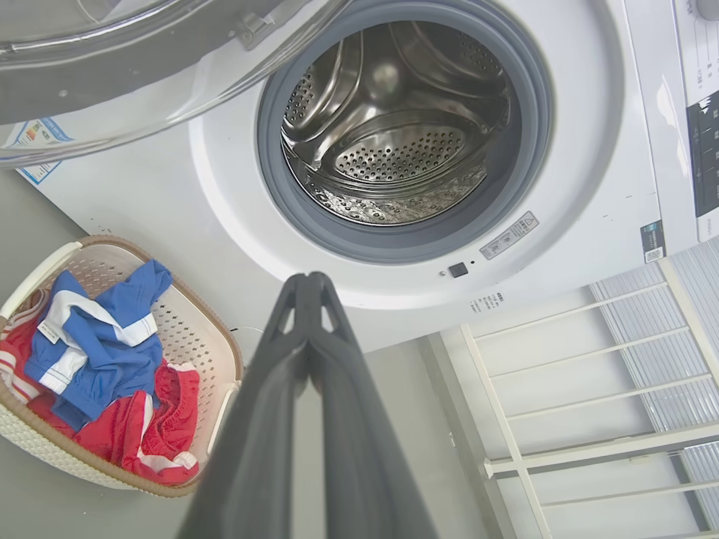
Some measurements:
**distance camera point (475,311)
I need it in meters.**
approx. 0.587 meters

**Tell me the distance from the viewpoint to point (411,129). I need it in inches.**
approx. 30.8 inches

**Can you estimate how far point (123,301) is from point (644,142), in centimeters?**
approx. 63.8 centimeters

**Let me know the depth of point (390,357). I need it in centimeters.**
approx. 142.4 centimeters

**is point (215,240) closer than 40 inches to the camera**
yes

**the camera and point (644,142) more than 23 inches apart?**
no

